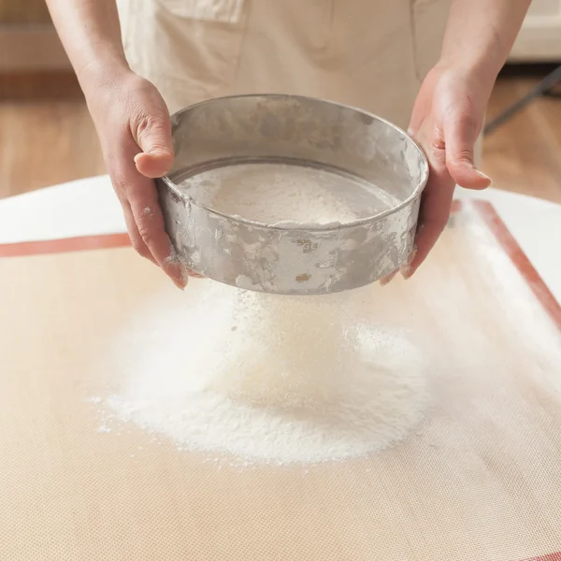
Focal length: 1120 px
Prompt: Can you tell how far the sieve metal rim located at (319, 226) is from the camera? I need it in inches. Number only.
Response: 32.1

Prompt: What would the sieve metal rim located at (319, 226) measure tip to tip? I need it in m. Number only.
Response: 0.205

